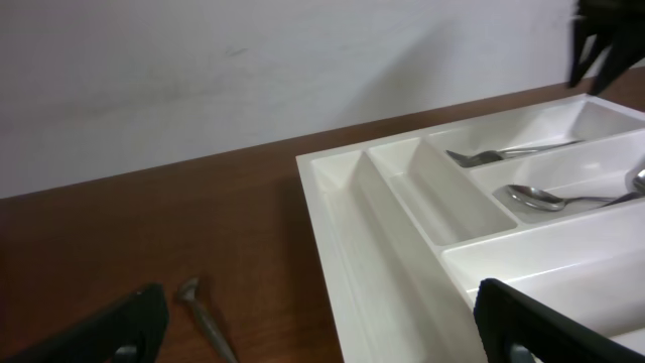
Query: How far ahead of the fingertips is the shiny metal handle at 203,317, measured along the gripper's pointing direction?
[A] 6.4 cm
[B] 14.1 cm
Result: [B] 14.1 cm
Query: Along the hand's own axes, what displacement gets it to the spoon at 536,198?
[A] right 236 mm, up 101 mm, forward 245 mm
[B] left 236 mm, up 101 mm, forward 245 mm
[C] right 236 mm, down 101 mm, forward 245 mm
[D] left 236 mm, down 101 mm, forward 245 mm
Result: [C] right 236 mm, down 101 mm, forward 245 mm
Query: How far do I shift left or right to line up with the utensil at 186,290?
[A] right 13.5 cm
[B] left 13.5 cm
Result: [B] left 13.5 cm
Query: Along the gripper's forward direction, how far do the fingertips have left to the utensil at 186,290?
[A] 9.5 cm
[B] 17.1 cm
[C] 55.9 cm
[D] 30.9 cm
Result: [B] 17.1 cm
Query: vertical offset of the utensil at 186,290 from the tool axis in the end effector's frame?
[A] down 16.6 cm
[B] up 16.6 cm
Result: [A] down 16.6 cm
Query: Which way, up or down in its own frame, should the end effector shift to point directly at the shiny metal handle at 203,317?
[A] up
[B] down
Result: [B] down
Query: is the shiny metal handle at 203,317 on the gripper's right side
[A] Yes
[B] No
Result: [B] No
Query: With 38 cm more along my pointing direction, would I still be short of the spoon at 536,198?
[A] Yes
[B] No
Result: [B] No
